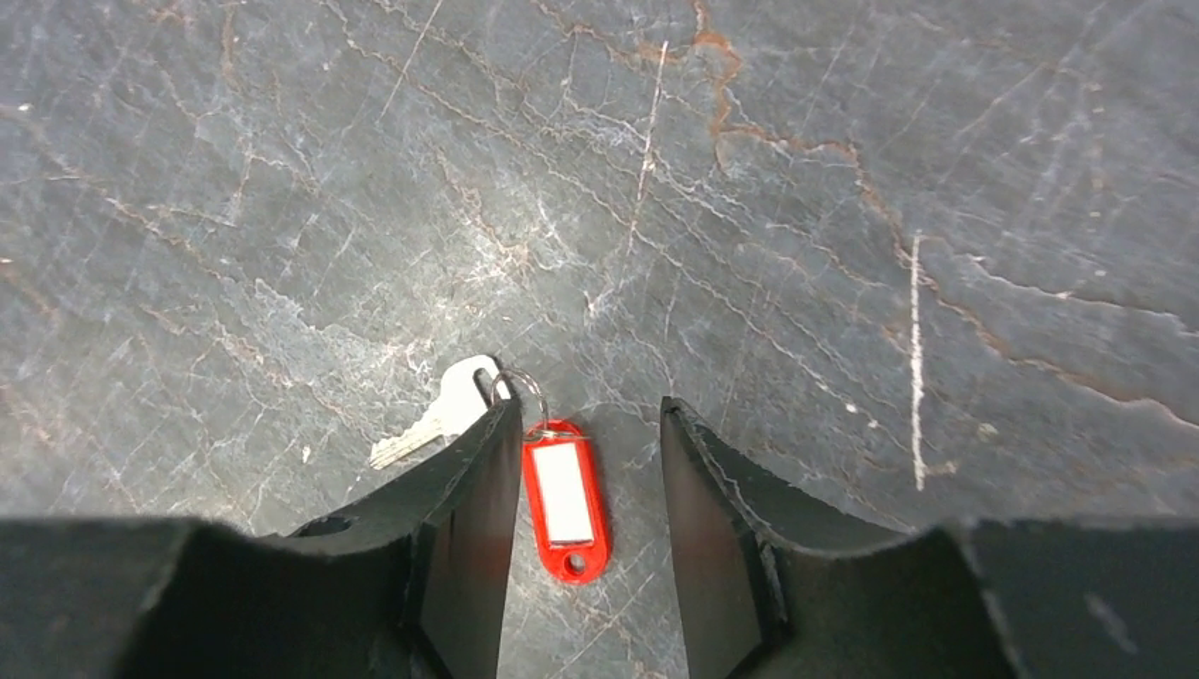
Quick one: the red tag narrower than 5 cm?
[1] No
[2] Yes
2
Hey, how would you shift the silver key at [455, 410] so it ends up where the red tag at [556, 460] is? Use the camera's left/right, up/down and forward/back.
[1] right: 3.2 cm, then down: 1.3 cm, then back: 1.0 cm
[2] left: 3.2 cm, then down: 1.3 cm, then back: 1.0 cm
1
